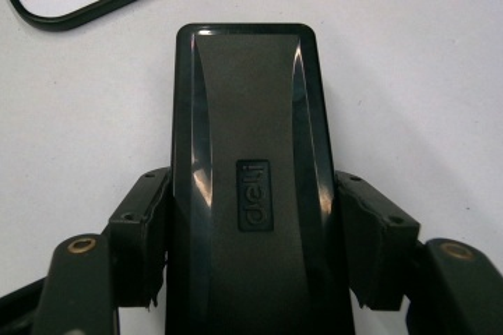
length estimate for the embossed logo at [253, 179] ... 1.8 centimeters
